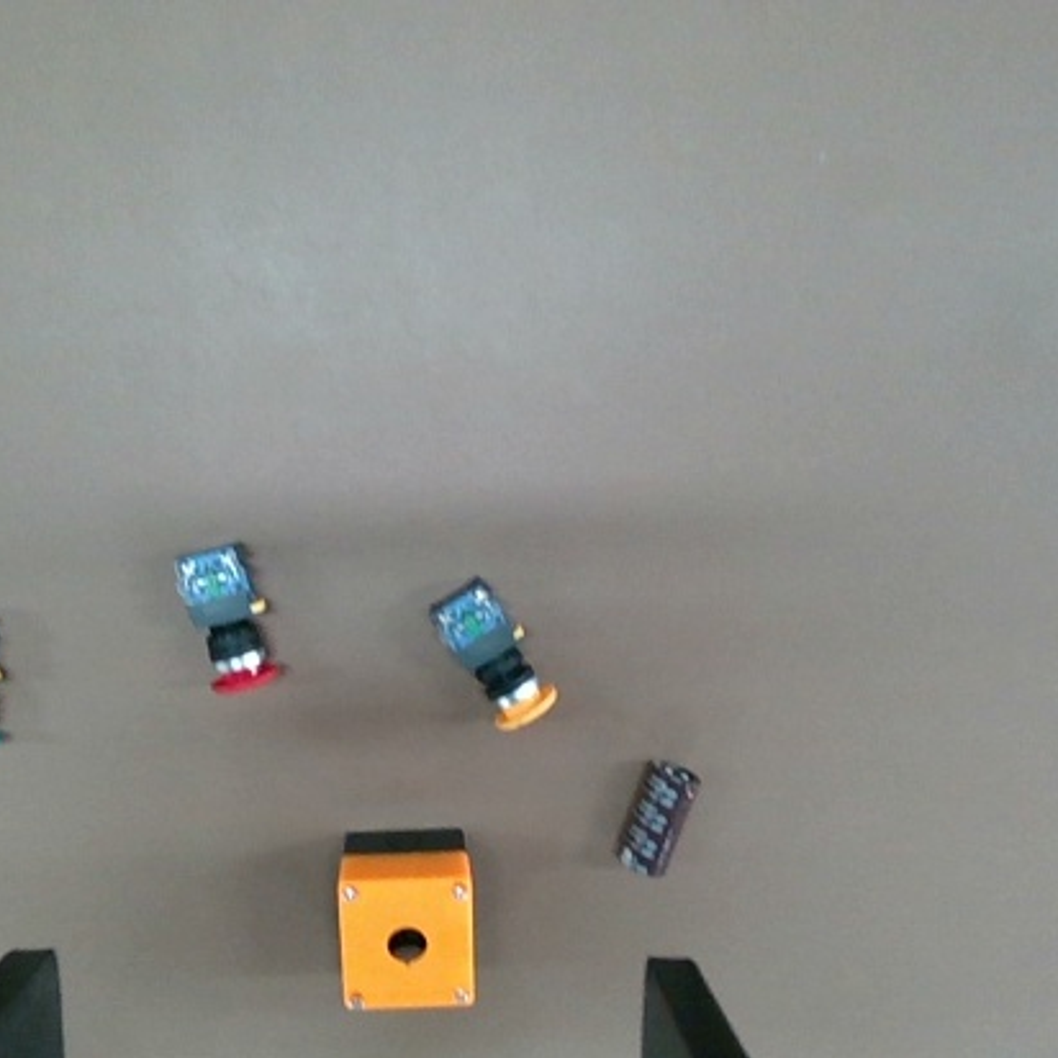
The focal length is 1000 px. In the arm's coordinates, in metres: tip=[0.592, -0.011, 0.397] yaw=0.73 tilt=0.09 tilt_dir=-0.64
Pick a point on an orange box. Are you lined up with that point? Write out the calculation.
Orange box: pixel (407, 879)
Spot straight below the gripper: (387, 581)
Gap right in the image: about 0.009 m
Gap up in the image: about -0.155 m
Image right, in the arm's axes = (cos(yaw), sin(yaw)) = (cos(0.73), sin(0.73)) = (0.745, 0.667)
Image up, in the arm's axes = (-sin(yaw), cos(yaw)) = (-0.667, 0.745)
Move = gap right * image right + gap up * image up = 0.009 * (0.745, 0.667) + (-0.155) * (-0.667, 0.745) = (0.110, -0.109) m
Goal = tip + move = (0.592, -0.011) + (0.110, -0.109) = (0.702, -0.120) m
Distance to move = sqrt(0.110^2 + (-0.109)^2) = 0.155 m
Lined up (within 0.02 m)? 0.155 >= 0.02, so no
